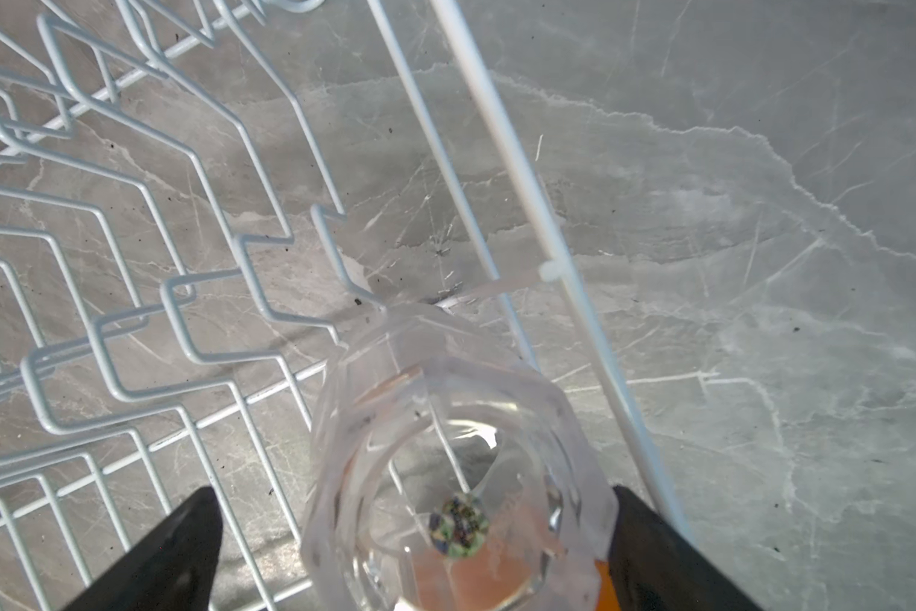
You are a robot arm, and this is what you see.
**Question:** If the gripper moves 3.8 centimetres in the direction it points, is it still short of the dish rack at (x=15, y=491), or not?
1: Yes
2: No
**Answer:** 1

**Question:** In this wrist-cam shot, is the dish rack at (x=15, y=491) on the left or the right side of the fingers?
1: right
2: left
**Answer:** 2

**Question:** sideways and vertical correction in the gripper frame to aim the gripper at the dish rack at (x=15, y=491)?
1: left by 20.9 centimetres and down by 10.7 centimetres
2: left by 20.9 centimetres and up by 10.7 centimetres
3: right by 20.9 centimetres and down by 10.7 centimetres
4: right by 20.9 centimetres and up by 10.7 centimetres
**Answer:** 1

